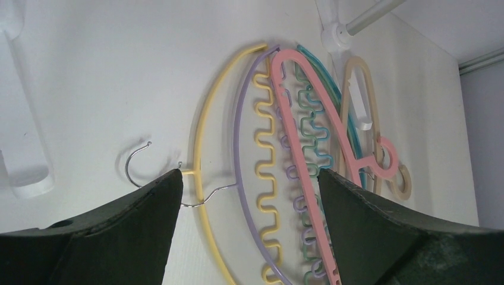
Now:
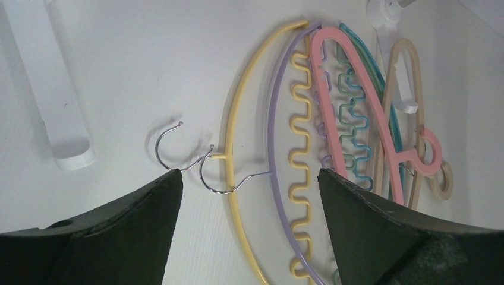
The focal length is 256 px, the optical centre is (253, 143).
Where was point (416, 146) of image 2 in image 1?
[374, 153]
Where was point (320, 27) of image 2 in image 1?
[278, 49]
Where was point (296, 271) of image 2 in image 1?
[267, 277]
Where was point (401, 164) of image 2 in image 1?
[361, 169]
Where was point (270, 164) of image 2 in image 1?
[237, 176]
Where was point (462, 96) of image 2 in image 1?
[413, 105]
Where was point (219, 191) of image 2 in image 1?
[189, 205]
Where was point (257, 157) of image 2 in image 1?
[224, 171]
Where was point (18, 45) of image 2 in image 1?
out of view
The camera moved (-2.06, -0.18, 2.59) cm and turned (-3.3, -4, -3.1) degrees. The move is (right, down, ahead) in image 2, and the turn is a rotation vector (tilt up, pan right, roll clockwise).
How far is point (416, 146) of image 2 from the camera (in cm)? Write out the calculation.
In image 1: (374, 153)
Lens distortion: small
Corrected for the turn = (374, 153) rotated by (3.3, 4, 3.1) degrees = (396, 146)
Disparity in x = 396 - 416 = -20 px
Pixels from centre = 396 - 253 = 143 px
Depth = (focal length × move right - pixels from centre × move ahead) / disparity = (256 × (-2.06) - 143 × 2.59) / (-20) = (-527.36 - 370.37) / (-20) = -897.73 / (-20) = 44.9 cm
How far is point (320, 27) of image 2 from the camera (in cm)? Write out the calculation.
In image 1: (278, 49)
Lens distortion: small
Corrected for the turn = (278, 49) rotated by (3.3, 4, 3.1) degrees = (303, 33)
Disparity in x = 303 - 320 = -17 px
Pixels from centre = 303 - 253 = 50 px
Depth = (focal length × move right - pixels from centre × move ahead) / disparity = (256 × (-2.06) - 50 × 2.59) / (-17) = (-527.36 - 129.5) / (-17) = -656.86 / (-17) = 38.6 cm
